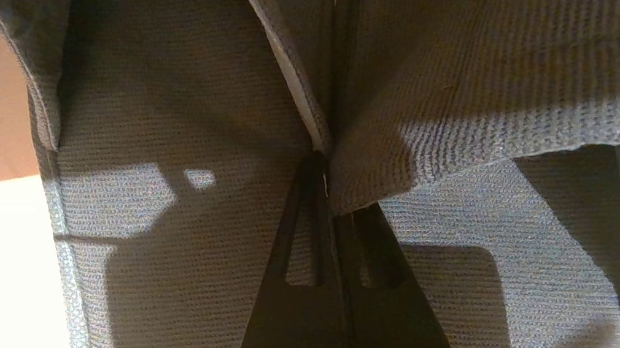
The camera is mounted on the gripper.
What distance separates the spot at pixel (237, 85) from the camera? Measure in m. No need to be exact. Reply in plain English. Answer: The spot at pixel (237, 85) sits 0.17 metres from the camera.
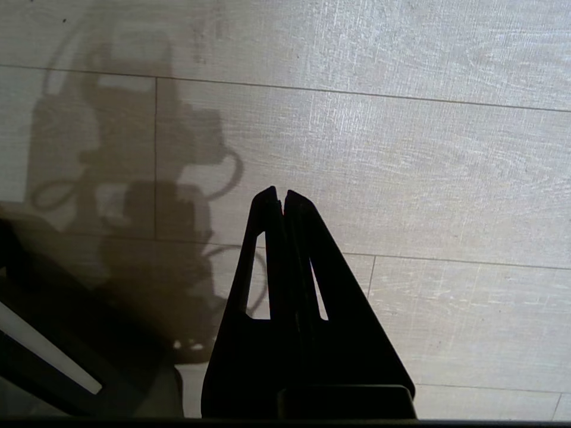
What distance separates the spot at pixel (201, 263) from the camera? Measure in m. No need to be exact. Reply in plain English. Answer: The spot at pixel (201, 263) sits 0.49 metres from the camera.
